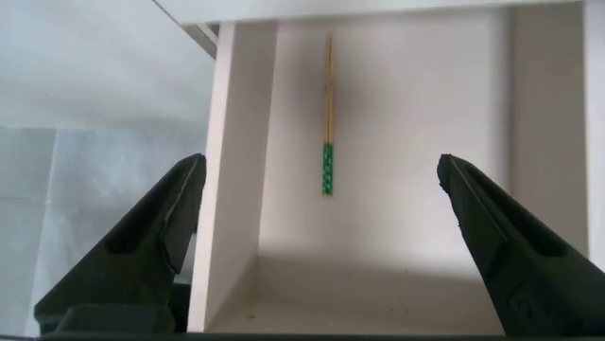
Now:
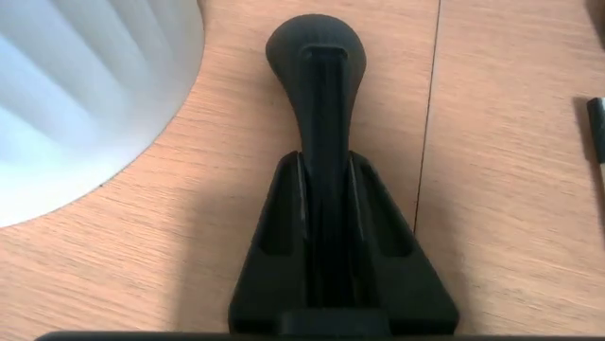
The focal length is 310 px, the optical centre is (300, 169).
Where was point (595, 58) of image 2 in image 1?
out of view
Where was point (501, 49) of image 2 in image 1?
out of view
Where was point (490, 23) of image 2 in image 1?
out of view
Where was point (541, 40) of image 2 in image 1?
out of view
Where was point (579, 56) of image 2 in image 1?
out of view
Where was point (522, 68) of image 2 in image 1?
out of view
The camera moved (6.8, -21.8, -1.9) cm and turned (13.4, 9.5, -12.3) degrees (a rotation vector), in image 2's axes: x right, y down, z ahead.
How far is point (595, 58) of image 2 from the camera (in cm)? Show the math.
In image 1: out of view, so can't triangulate
Estimated depth ~ 16.1 cm
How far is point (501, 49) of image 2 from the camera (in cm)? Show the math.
In image 1: out of view, so can't triangulate
Estimated depth ~ 16.5 cm
